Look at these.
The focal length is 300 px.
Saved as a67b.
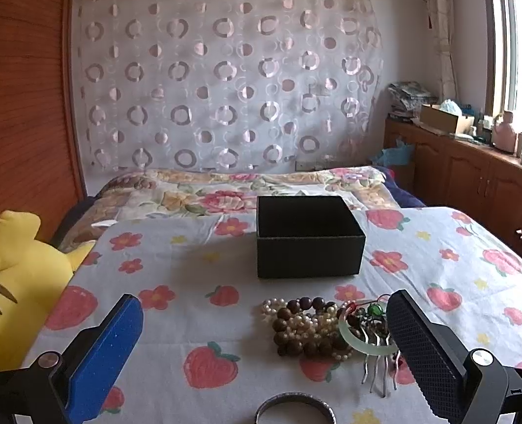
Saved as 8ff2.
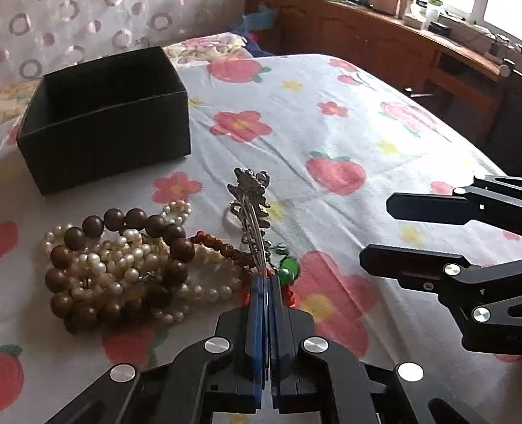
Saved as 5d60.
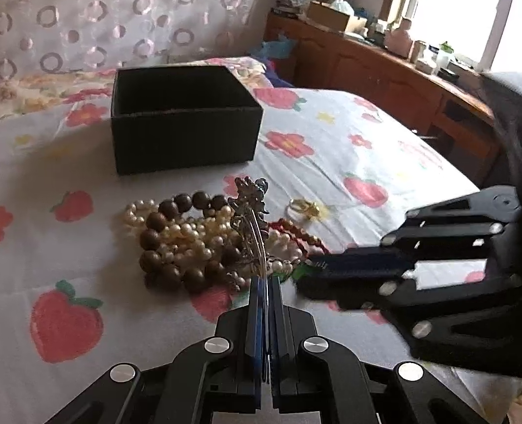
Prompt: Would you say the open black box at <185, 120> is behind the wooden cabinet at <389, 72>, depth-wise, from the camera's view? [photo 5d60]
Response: no

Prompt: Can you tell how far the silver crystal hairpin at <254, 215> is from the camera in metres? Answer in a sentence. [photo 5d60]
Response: The camera sees the silver crystal hairpin at <254, 215> at a depth of 0.14 m.

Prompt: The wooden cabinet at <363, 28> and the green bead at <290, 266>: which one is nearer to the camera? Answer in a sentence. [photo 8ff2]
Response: Of the two, the wooden cabinet at <363, 28> and the green bead at <290, 266>, the one nearest the camera is the green bead.

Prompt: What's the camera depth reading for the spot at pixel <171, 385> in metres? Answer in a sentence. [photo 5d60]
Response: The spot at pixel <171, 385> appears at a camera distance of 0.06 m.

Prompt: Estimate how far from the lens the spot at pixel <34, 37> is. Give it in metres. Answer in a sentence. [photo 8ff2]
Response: The distance from the camera to the spot at pixel <34, 37> is 1.22 m.

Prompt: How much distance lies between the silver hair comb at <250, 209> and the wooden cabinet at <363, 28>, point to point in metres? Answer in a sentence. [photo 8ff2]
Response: Taking depth into account, the silver hair comb at <250, 209> and the wooden cabinet at <363, 28> are 1.51 m apart.

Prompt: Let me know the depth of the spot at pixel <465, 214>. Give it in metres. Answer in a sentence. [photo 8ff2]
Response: In camera coordinates, the spot at pixel <465, 214> has a depth of 0.15 m.

